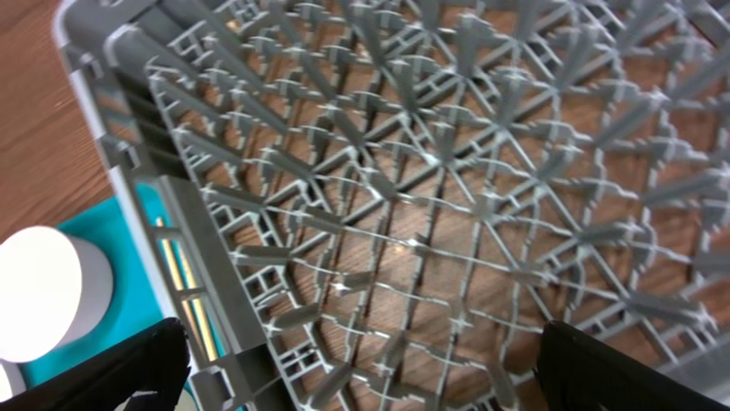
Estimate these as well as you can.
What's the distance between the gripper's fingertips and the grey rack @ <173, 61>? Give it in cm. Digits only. 34.1
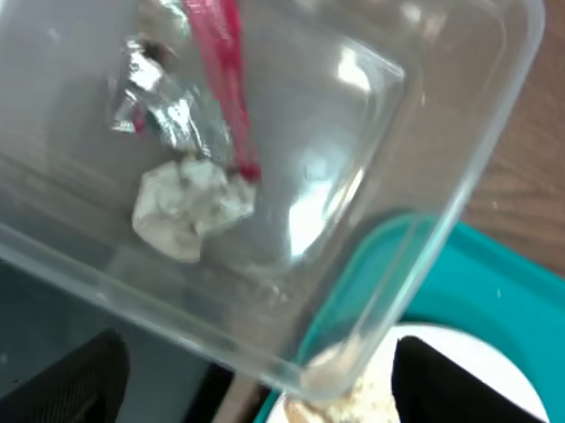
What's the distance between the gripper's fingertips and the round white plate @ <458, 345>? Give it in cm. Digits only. 20.9
